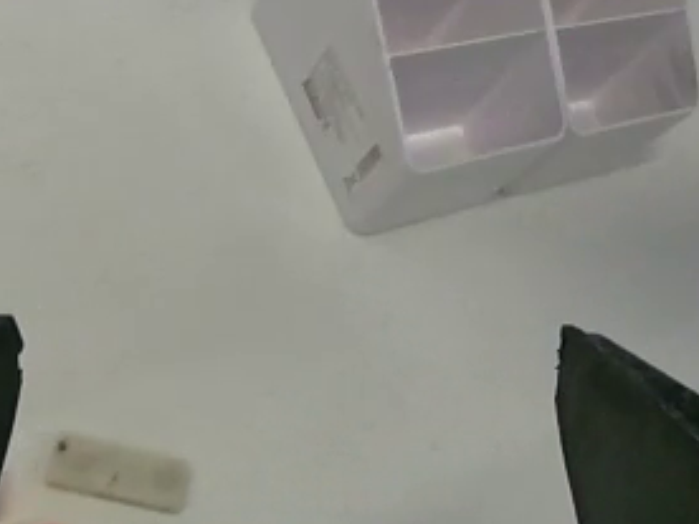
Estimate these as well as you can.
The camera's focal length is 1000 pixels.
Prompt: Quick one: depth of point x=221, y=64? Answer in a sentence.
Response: The z-distance from the camera to point x=221, y=64 is 503 millimeters.

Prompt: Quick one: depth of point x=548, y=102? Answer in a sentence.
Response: The z-distance from the camera to point x=548, y=102 is 481 millimeters.

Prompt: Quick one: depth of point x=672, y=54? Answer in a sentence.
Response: The z-distance from the camera to point x=672, y=54 is 528 millimeters.

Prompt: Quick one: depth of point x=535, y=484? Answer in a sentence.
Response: The z-distance from the camera to point x=535, y=484 is 476 millimeters.

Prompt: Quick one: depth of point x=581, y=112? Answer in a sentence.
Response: The z-distance from the camera to point x=581, y=112 is 580 millimeters.

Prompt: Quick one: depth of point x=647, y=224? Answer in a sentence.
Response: The z-distance from the camera to point x=647, y=224 is 573 millimeters.

